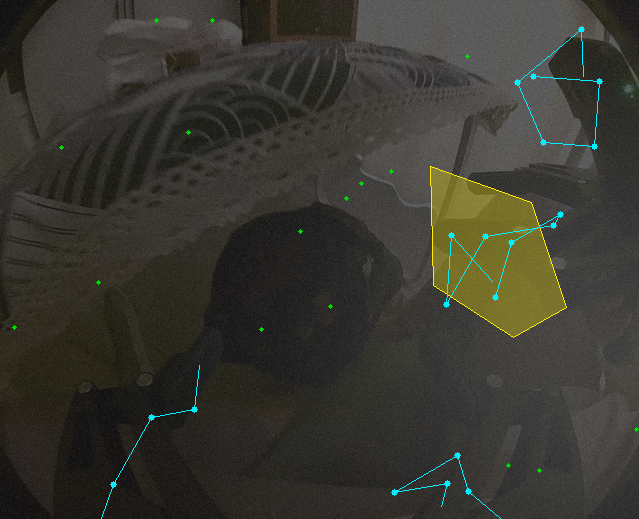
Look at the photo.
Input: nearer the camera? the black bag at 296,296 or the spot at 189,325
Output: The black bag at 296,296
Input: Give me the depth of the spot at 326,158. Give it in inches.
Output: 5.1 in
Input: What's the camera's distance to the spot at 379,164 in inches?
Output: 47.9 in
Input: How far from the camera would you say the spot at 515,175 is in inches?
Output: 5.3 in
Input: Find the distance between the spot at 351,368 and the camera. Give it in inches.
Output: 12.0 in
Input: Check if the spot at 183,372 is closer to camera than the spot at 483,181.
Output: Yes
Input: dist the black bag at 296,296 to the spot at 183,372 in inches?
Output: 15.2 in
